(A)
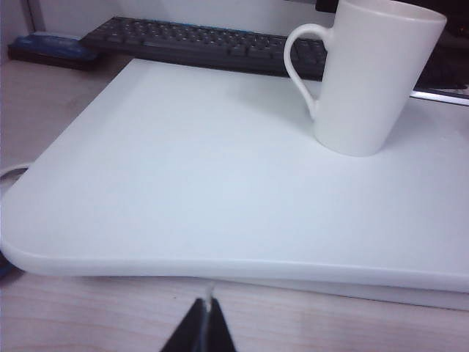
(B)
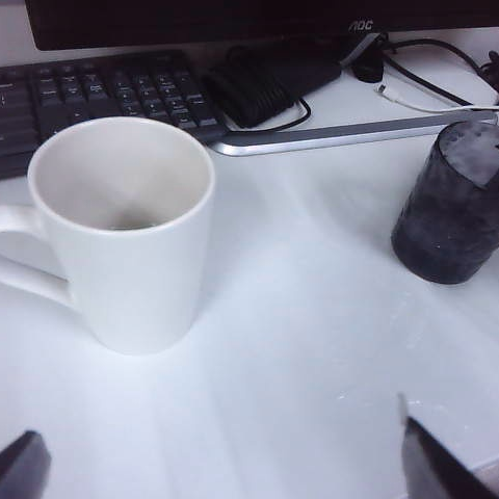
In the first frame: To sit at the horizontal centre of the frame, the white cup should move left.
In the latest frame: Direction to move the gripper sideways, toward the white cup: left.
